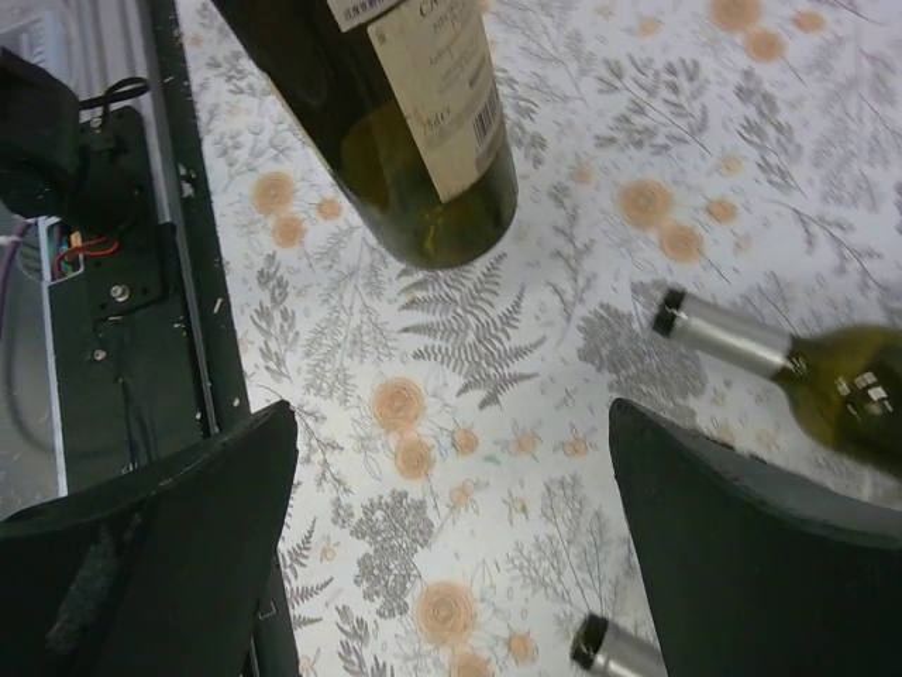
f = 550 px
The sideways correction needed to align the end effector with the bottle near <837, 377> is 7.9 inches right.
